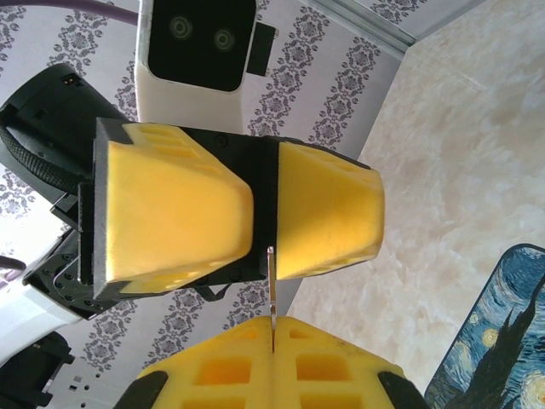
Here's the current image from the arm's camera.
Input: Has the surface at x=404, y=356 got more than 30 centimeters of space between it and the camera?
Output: Yes.
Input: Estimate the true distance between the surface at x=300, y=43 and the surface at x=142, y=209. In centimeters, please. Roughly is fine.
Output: 74 centimeters.
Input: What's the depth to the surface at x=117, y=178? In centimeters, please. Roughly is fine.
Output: 7 centimeters.
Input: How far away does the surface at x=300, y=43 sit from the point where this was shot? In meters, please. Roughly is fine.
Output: 0.72 meters.
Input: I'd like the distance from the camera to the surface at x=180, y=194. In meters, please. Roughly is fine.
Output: 0.07 meters.
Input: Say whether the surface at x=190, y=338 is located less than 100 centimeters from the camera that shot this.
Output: Yes.
